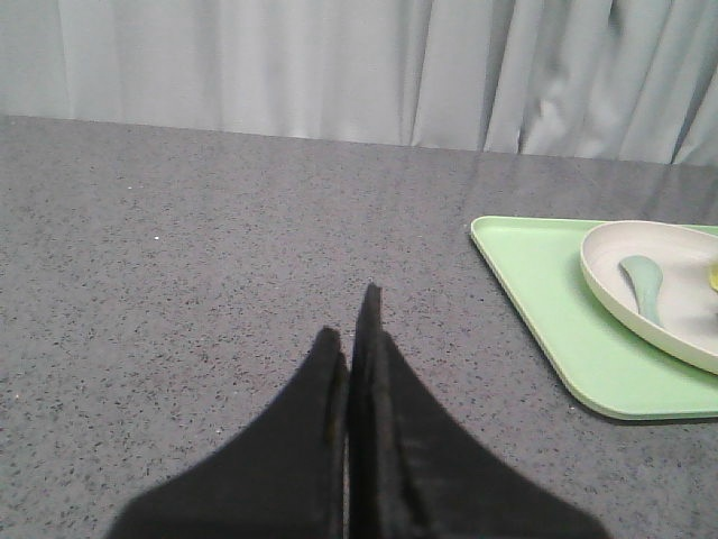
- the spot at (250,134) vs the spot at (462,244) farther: the spot at (250,134)
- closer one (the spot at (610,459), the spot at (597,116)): the spot at (610,459)
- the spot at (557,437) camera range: 35 cm
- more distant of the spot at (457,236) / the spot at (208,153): the spot at (208,153)
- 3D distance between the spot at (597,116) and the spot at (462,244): 40 cm
